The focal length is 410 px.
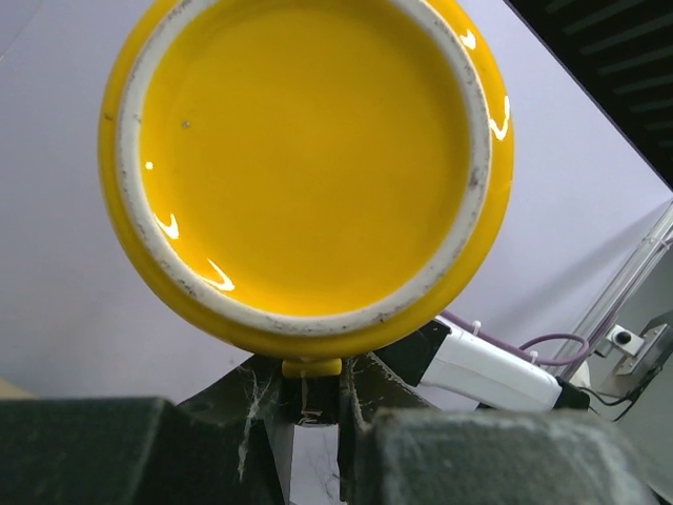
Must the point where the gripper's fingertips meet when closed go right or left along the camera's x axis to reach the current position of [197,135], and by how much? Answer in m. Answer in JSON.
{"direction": "left", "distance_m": 0.020}

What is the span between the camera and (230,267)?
0.08 m

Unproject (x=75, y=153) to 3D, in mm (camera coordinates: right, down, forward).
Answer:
(-392, -151, 595)

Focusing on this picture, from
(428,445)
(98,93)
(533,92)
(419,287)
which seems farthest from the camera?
(533,92)

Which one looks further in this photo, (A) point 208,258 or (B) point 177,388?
(B) point 177,388

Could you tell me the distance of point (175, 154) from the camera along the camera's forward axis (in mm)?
79

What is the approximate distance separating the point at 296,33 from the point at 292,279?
0.05 m

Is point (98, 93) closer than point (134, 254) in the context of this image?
No

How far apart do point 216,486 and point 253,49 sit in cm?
7.3

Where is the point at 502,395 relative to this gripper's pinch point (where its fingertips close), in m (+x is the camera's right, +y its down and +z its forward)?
(0.161, 0.108, 0.240)

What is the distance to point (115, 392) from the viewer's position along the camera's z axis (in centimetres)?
65.0

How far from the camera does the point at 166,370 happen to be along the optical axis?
0.66 metres

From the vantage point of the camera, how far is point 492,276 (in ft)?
2.46

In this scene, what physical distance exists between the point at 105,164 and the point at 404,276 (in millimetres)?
60

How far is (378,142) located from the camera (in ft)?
0.26

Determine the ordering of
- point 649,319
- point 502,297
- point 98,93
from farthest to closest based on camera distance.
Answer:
point 649,319 > point 502,297 > point 98,93

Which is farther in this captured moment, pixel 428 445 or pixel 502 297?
pixel 502 297

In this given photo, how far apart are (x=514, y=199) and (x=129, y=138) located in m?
0.74

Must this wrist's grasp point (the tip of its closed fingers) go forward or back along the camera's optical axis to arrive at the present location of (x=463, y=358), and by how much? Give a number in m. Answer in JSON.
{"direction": "forward", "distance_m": 0.205}

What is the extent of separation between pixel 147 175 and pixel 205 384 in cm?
67.4

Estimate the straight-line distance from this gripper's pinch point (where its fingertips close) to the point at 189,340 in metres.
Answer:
0.58

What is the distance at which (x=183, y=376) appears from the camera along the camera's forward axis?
0.67m

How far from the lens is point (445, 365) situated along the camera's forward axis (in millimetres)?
346

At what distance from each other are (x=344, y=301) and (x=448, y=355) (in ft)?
0.95

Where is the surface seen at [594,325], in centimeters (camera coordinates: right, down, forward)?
(49.1, 13.5, 78.6)

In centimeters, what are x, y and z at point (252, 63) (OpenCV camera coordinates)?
(-1.7, -3.7, 7.8)

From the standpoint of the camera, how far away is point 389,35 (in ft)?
0.25
